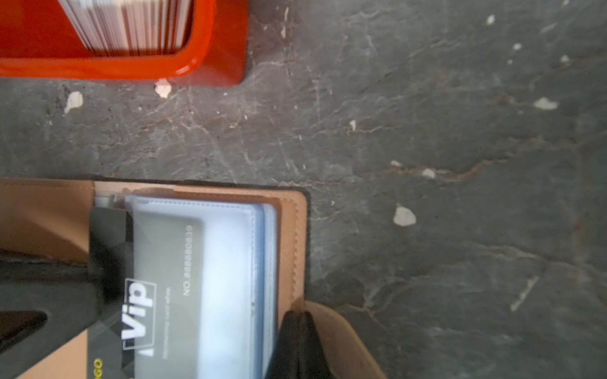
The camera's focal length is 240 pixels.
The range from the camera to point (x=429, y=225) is 0.089 m.
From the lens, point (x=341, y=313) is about 0.097 m away.
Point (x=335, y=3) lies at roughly 0.090 m from the camera.
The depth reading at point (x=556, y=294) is 0.083 m.
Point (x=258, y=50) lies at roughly 0.096 m from the camera.
